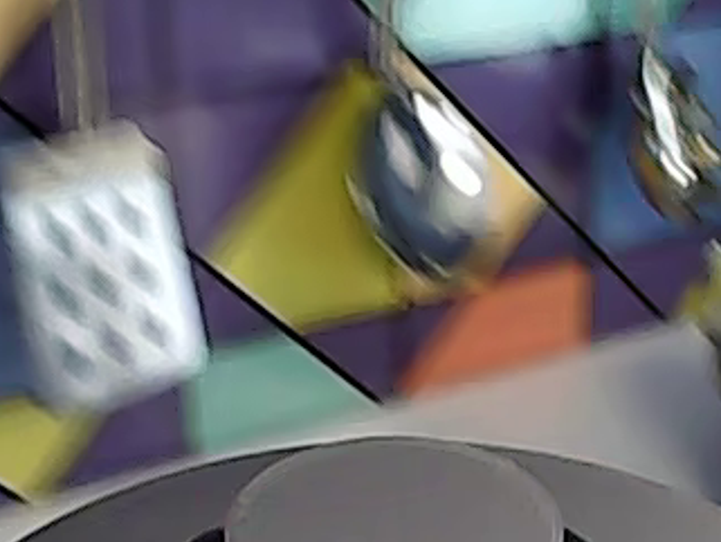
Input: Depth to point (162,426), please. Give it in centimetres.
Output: 31.0 cm
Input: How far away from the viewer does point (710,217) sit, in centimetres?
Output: 36.8 cm
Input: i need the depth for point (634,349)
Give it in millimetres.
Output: 366 mm
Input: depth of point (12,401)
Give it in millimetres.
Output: 295 mm
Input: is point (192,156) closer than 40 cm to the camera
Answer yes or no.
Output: yes
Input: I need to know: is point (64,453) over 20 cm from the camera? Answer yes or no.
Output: yes
